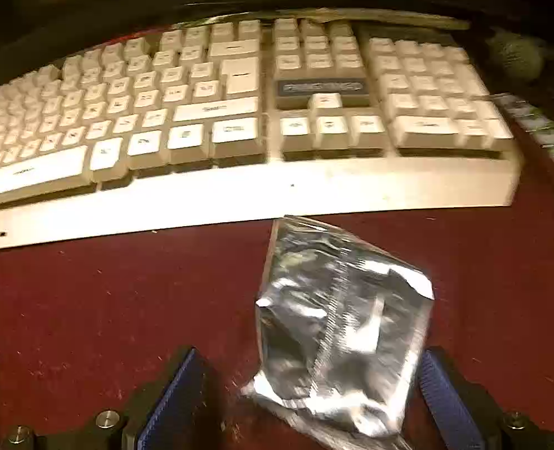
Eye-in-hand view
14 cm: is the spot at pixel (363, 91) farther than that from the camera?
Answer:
yes
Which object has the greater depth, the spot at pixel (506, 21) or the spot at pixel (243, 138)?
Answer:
spot at pixel (506, 21)
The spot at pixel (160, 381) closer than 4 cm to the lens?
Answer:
no
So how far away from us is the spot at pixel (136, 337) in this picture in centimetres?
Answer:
13.5
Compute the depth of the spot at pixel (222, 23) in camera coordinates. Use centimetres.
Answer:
22.2
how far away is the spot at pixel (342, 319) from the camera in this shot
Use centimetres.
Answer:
10.8
